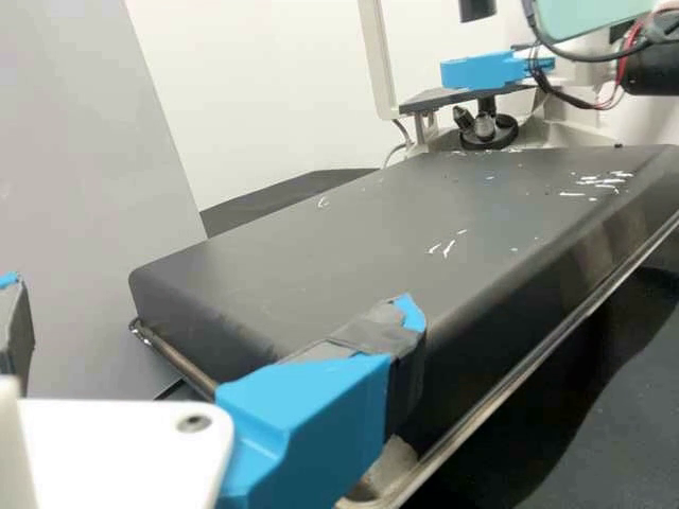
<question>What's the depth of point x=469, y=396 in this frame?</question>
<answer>8.1 in</answer>
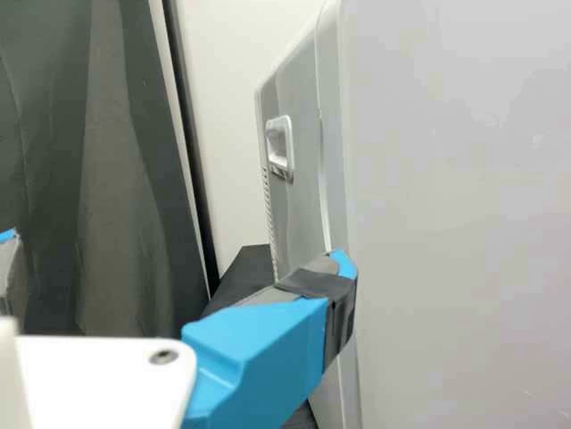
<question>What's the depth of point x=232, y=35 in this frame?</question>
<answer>39.6 in</answer>
